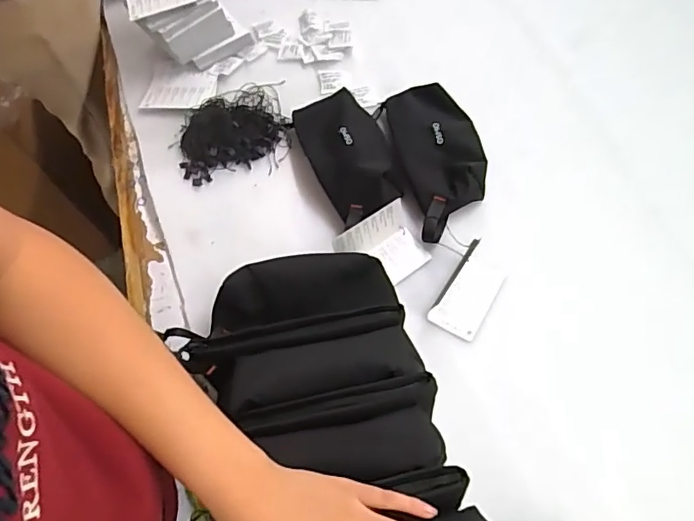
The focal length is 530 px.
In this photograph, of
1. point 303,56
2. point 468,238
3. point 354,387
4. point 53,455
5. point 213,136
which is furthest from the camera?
point 303,56

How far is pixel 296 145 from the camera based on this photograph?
68.1 cm

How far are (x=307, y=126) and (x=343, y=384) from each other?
356mm

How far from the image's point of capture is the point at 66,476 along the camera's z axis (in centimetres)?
28.1

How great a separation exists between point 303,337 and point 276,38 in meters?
0.51

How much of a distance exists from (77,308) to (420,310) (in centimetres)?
33.6

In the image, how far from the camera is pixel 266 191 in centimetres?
65.4

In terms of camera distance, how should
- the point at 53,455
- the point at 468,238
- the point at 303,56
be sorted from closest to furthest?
the point at 53,455 → the point at 468,238 → the point at 303,56

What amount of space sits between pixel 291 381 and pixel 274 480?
0.310 ft

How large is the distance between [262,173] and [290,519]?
0.43 m

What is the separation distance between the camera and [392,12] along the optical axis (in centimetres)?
83.3

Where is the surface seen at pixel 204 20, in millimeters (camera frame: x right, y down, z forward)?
(-197, -332, 734)

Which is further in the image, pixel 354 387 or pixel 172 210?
pixel 172 210

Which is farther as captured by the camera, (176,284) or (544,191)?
(544,191)

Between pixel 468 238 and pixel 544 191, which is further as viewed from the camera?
pixel 544 191

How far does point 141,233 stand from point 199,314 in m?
0.14

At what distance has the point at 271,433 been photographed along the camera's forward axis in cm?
43.3

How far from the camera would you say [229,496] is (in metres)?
0.35

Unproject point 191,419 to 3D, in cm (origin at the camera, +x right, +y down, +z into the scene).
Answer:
(-10.3, 10.6, 35.9)

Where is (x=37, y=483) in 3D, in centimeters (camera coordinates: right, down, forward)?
(-14.7, 10.6, 25.8)

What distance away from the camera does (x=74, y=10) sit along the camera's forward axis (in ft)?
2.62

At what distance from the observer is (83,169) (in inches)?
50.57

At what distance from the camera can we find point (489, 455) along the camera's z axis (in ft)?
1.61
